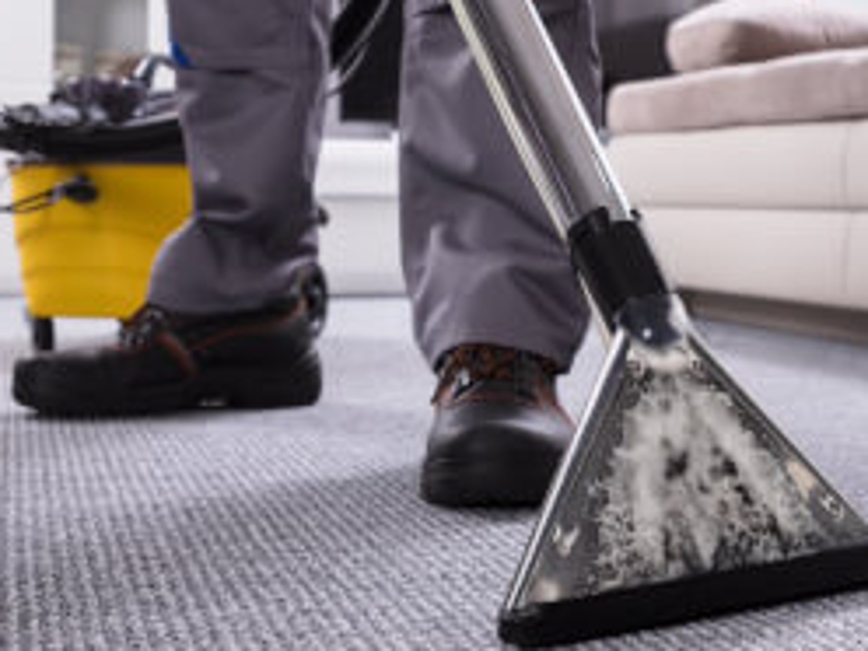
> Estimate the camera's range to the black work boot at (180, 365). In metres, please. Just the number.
2.02
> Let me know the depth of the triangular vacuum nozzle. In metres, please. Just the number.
1.34
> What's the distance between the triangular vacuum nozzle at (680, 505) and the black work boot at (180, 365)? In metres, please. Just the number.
0.83
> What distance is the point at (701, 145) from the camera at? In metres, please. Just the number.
3.14
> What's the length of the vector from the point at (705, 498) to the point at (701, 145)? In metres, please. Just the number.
1.86
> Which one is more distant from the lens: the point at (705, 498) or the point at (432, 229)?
point at (432, 229)
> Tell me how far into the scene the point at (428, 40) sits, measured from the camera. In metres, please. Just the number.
1.80
